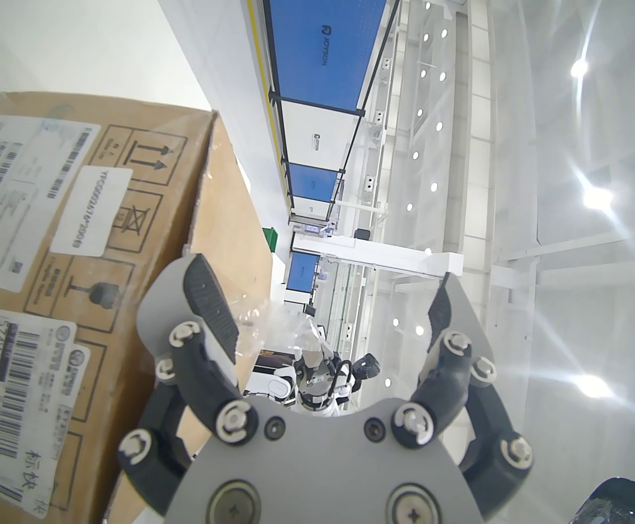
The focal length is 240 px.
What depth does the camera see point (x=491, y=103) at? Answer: about 4633 mm
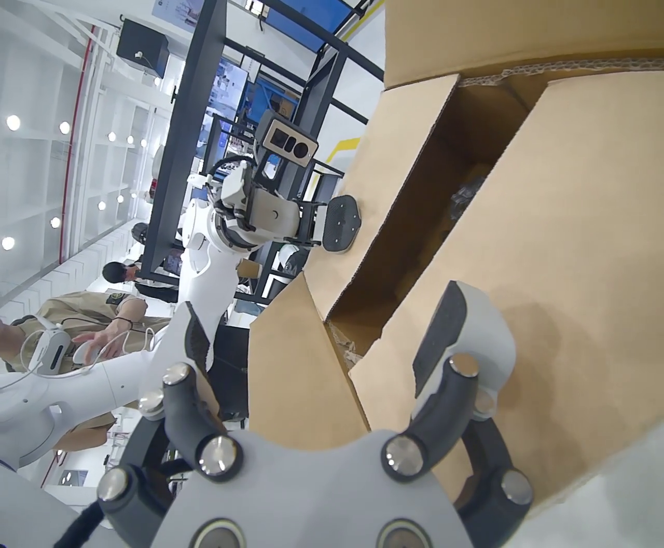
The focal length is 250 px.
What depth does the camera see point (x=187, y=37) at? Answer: about 2459 mm
